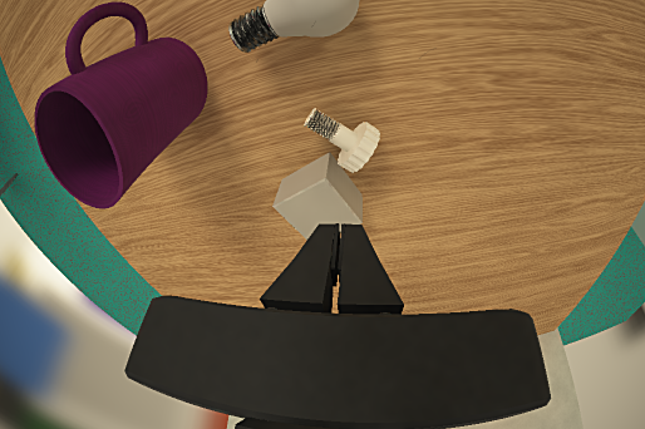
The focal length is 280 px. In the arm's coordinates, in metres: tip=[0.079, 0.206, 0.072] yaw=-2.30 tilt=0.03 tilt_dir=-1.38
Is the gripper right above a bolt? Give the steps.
Bolt: at (345, 139)
Spot straight below the gripper: (347, 142)
Gap right in the image ≈ -0.001 m
Gap up in the image ≈ 0.002 m
Image right, in the arm's axes = (cos(yaw), sin(yaw)) = (cos(-2.30), sin(-2.30)) = (-0.666, -0.746)
Image up, in the arm's axes = (-sin(yaw), cos(yaw)) = (0.746, -0.666)
Move = gap right × image right + gap up × image up = -0.001 × (-0.666, -0.746) + 0.002 × (0.746, -0.666) = (0.002, -0.001) m
Target = tip + move = (0.079, 0.206) + (0.002, -0.001) = (0.081, 0.205) m
Length of the move = √(0.002² + (-0.001)²) = 0.002 m
Lined up (within 0.02 m)? 0.002 < 0.02, so yes
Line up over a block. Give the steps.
Block: at (319, 197)
Spot straight below the gripper: (347, 142)
Gap right in the image ≈ -0.022 m
Gap up in the image ≈ -0.040 m
Image right, in the arm's axes = (cos(yaw), sin(yaw)) = (cos(-2.30), sin(-2.30)) = (-0.666, -0.746)
Image up, in the arm's axes = (-sin(yaw), cos(yaw)) = (0.746, -0.666)
Move = gap right × image right + gap up × image up = -0.022 × (-0.666, -0.746) + (-0.040) × (0.746, -0.666) = (-0.015, 0.043) m
Target = tip + move = (0.079, 0.206) + (-0.015, 0.043) = (0.064, 0.249) m
Length of the move = √((-0.015)² + 0.043²) = 0.046 m
Lined up before the move (within 0.02 m)? 0.046 ≥ 0.02, so no
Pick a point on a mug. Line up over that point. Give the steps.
Mug: at (122, 103)
Spot straight below the gripper: (347, 142)
Gap right in the image ≈ -0.112 m
Gap up in the image ≈ 0.070 m
Image right, in the arm's axes = (cos(yaw), sin(yaw)) = (cos(-2.30), sin(-2.30)) = (-0.666, -0.746)
Image up, in the arm's axes = (-sin(yaw), cos(yaw)) = (0.746, -0.666)
Move = gap right × image right + gap up × image up = -0.112 × (-0.666, -0.746) + 0.070 × (0.746, -0.666) = (0.127, 0.037) m
Target = tip + move = (0.079, 0.206) + (0.127, 0.037) = (0.206, 0.243) m
Length of the move = √(0.127² + 0.037²) = 0.132 m
Lined up before the move (within 0.02 m)? 0.132 ≥ 0.02, so no
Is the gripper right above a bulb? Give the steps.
Bulb: at (294, 16)
Spot straight below the gripper: (347, 142)
Gap right in the image ≈ -0.025 m
Gap up in the image ≈ 0.090 m
Image right, in the arm's axes = (cos(yaw), sin(yaw)) = (cos(-2.30), sin(-2.30)) = (-0.666, -0.746)
Image up, in the arm's axes = (-sin(yaw), cos(yaw)) = (0.746, -0.666)
Move = gap right × image right + gap up × image up = -0.025 × (-0.666, -0.746) + 0.090 × (0.746, -0.666) = (0.084, -0.041) m
Target = tip + move = (0.079, 0.206) + (0.084, -0.041) = (0.163, 0.165) m
Length of the move = √(0.084² + (-0.041)²) = 0.093 m
Lined up (within 0.02 m)? 0.093 ≥ 0.02, so no
